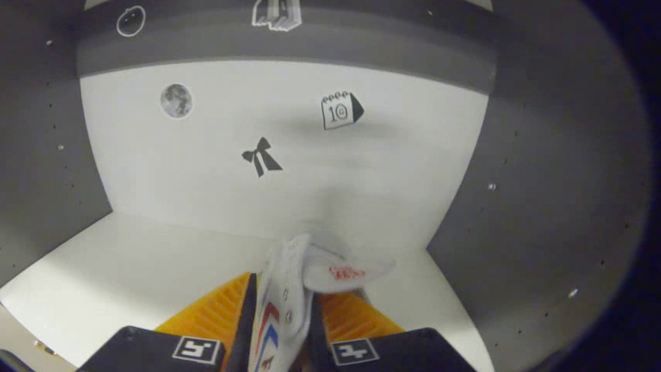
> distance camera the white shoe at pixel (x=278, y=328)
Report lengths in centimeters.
It's about 10.5 centimeters away.
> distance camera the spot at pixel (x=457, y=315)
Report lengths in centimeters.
It's about 20.7 centimeters away.
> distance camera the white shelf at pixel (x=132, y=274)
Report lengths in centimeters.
It's about 18.8 centimeters away.
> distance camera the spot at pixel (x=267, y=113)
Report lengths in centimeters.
It's about 22.0 centimeters away.
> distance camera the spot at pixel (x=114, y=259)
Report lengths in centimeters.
It's about 19.6 centimeters away.
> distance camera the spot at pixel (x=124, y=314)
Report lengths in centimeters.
It's about 13.5 centimeters away.
